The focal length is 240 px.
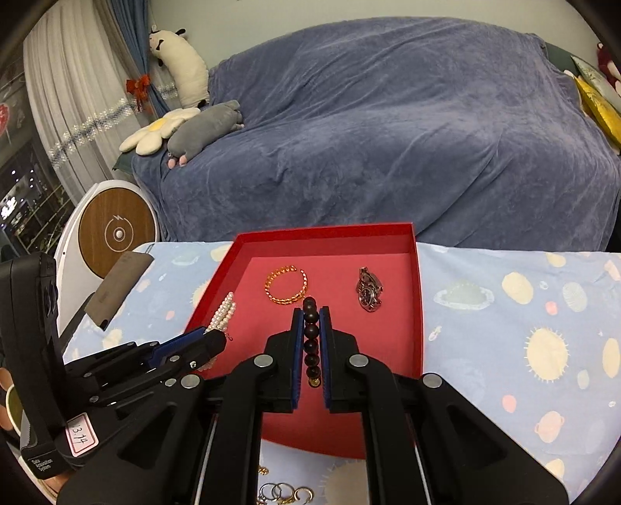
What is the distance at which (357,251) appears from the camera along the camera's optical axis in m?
0.306

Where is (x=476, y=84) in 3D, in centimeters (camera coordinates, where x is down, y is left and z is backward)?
(-70.1, -69.3, -62.5)

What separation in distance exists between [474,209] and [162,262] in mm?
817

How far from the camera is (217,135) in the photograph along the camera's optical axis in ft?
3.340

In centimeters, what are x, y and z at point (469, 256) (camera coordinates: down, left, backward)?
(0.6, -20.0, -25.4)

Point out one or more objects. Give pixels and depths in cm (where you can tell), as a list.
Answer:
- tray [417, 311]
- dark bead bracelet [311, 333]
- pearls [224, 311]: 18.3 cm
- brown case [116, 288]: 39.2 cm

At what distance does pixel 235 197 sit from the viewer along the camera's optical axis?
86.8 centimetres

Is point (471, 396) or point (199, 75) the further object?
point (199, 75)

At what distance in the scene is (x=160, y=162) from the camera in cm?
98.1

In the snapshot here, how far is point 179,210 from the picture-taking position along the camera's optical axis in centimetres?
100.6

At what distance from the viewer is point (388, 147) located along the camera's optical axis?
0.604m

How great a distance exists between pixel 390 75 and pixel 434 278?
3.057ft

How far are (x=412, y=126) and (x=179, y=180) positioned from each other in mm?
966

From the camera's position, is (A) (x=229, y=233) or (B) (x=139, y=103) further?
(B) (x=139, y=103)

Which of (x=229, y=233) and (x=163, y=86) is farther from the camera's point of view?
(x=163, y=86)

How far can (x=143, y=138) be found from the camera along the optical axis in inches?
36.54

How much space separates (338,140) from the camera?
0.666m

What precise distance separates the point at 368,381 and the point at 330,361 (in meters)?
0.017
